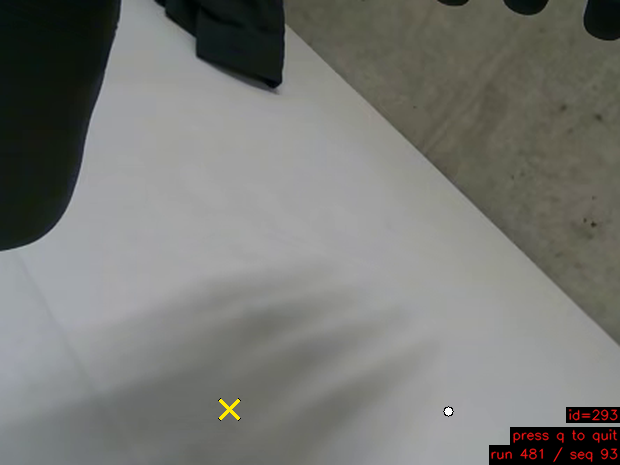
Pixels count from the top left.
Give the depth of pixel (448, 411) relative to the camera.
11.5 inches
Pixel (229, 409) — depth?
8.6 inches
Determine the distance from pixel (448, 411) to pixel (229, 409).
5.2 inches
